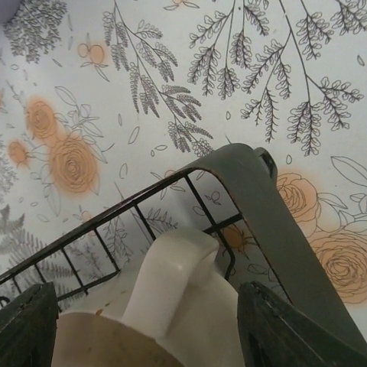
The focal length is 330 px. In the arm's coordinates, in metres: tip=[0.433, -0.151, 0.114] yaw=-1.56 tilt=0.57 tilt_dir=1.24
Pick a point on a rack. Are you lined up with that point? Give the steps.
Rack: at (262, 210)
Spot straight below the gripper: (181, 267)
Gap right in the image ~ 0.020 m
Gap up in the image ~ 0.016 m
Image right, in the arm's axes = (cos(yaw), sin(yaw)) = (cos(-1.56), sin(-1.56)) = (0.011, -1.000)
Image up, in the arm's axes = (-sin(yaw), cos(yaw)) = (1.000, 0.011)
Move = gap right * image right + gap up * image up = 0.020 * (0.011, -1.000) + 0.016 * (1.000, 0.011) = (0.016, -0.020) m
New position = tip + move = (0.433, -0.151) + (0.016, -0.020) = (0.449, -0.171) m
Length of the move = sqrt(0.016**2 + (-0.020)**2) = 0.026 m
Lined up (within 0.02 m)? 0.026 >= 0.02, so no
